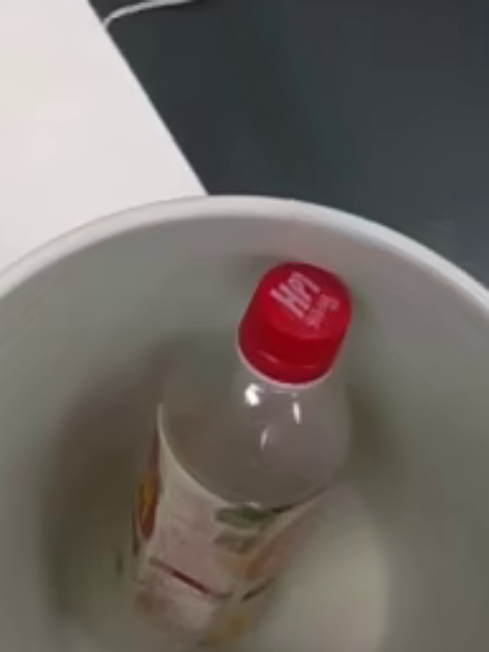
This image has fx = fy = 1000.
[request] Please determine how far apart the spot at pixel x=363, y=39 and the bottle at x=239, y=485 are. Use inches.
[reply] About 45.7 in.
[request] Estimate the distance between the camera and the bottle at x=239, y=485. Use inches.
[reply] About 13.0 in.
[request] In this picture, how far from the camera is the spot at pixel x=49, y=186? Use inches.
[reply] About 21.1 in.
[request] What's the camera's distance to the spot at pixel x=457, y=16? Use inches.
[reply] About 55.2 in.
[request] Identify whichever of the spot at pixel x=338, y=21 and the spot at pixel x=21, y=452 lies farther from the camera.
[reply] The spot at pixel x=338, y=21.
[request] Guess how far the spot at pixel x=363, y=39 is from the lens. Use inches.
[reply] About 54.8 in.
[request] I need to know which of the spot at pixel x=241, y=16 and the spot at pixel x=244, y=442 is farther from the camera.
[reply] The spot at pixel x=241, y=16.
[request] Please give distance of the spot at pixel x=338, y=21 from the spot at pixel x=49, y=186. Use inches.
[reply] About 37.7 in.
